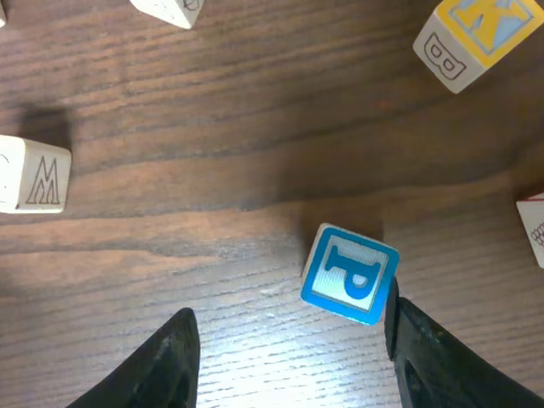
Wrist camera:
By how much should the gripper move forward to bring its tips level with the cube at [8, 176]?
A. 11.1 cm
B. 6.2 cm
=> B
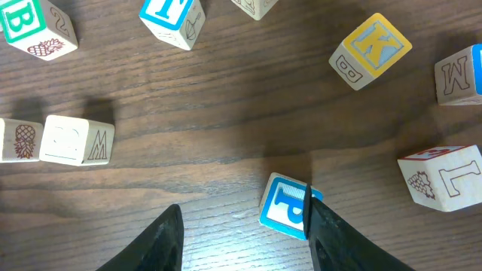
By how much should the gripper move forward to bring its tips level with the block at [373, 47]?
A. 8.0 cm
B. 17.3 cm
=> A
